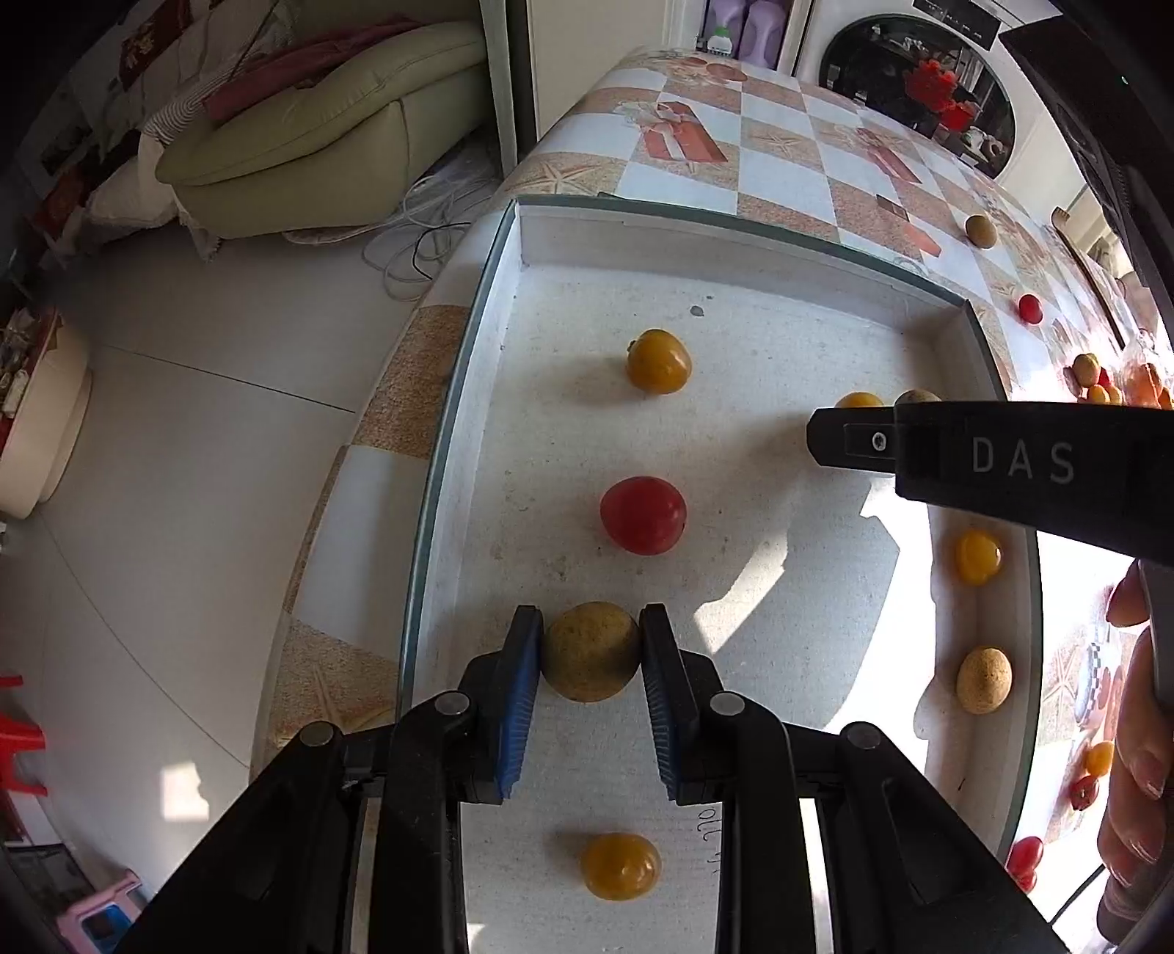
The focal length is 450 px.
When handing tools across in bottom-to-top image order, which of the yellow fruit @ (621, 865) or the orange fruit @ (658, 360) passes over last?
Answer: The orange fruit.
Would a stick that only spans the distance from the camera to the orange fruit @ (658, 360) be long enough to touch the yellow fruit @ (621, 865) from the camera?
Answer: Yes.
